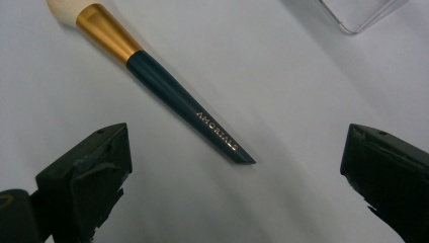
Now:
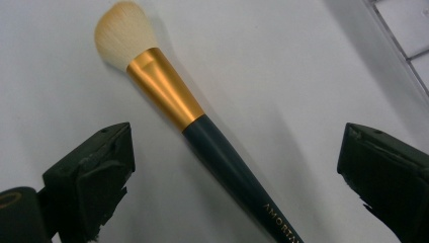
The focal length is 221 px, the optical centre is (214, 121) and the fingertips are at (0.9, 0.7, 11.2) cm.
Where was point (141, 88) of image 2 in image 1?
[91, 39]
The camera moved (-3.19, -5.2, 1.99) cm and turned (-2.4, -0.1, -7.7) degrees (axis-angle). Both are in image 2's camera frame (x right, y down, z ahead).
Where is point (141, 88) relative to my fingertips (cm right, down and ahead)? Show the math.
In image 1: (91, 39)
Lens distortion: small
Without the rotation = (91, 39) rotated by (2.4, 0.1, 7.7) degrees = (102, 12)
Parallax in y = 12 - 88 = -76 px
Pixels from centre = 12 - 121 = -109 px
Depth = (focal length × move down - pixels from centre × move ahead) / parallax = (221 × (-5.2) - (-109) × 1.99) / (-76) = (-1149.2 - (-216.91)) / (-76) = -932.29 / (-76) = 12.3 cm
Right of the camera = (x - centre x) × depth / focal length = (141 - 214) × 12.3 / 221 = -4.1 cm
Down from the camera = (y - centre y) × depth / focal length = (88 - 121) × 12.3 / 221 = -1.8 cm
From the fingertips = (right, down, depth) - fingertips = (-4.1, -1.8, 12.3) - (0.9, 0.7, 11.2) = (-5.0, -2.5, 1.1) cm
Is that point where the fingertips would close? no
